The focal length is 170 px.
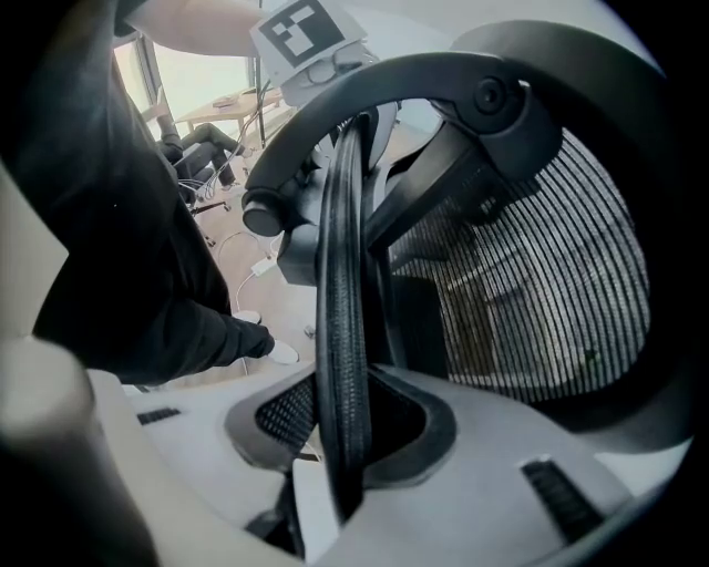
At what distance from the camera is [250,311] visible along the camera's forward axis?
95.8 cm

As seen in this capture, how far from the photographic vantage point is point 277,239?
1.243m
